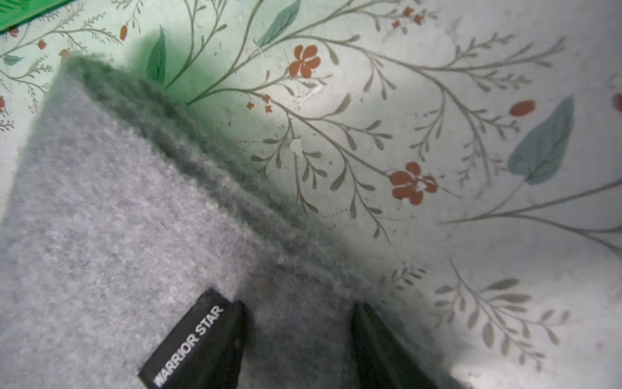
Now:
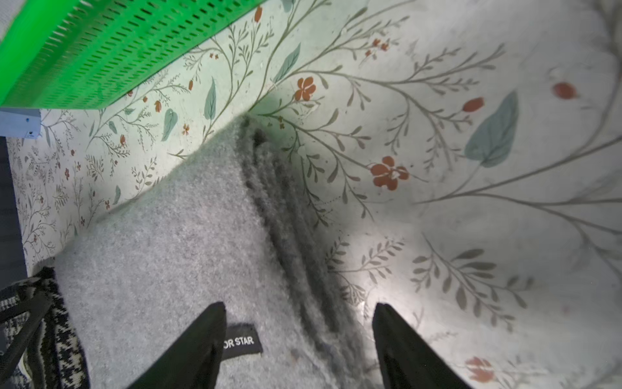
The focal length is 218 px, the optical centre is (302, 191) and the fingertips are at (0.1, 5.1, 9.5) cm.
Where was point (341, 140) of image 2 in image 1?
[352, 136]
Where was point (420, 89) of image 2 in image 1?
[460, 81]
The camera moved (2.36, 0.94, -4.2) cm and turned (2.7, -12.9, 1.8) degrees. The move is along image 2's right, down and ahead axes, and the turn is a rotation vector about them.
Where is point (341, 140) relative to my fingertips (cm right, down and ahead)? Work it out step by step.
Same point in image 1: (352, 136)
Lens distortion: small
With the camera's turn undone = (352, 136) rotated by (-2.7, 12.9, -1.8) degrees = (405, 140)
Shift in x = 405 - 341 = 64 px
Pixels from centre = 405 - 302 = 103 px
Depth = (focal length · move right - pixels from centre · move ahead) / shift = (218 · 2.36 - 103 · (-4.2)) / 64 = (514.48 - (-432.6)) / 64 = 947.08 / 64 = 14.8 cm
Right of the camera ≈ 2.6 cm
Down from the camera ≈ -3.2 cm
Offset = (right, down, depth) - fingertips = (2.6, -3.2, 14.8) - (0.1, 5.1, 9.5) = (2.5, -8.3, 5.3) cm
Would closing now pinch that exact spot? no
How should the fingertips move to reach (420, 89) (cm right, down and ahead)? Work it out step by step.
Same point in image 1: (460, 81)
Lens distortion: small
With the camera's turn undone = (460, 81) rotated by (-2.7, 12.9, -1.8) degrees = (541, 64)
Shift in x = 541 - 420 = 121 px
Pixels from centre = 541 - 302 = 239 px
Depth = (focal length · move right - pixels from centre · move ahead) / shift = (218 · 2.36 - 239 · (-4.2)) / 121 = (514.48 - (-1003.8)) / 121 = 1518.28 / 121 = 12.5 cm
Right of the camera ≈ 6.8 cm
Down from the camera ≈ -5.4 cm
Offset = (right, down, depth) - fingertips = (6.8, -5.4, 12.5) - (0.1, 5.1, 9.5) = (6.7, -10.5, 3.0) cm
Would closing now pinch that exact spot? no
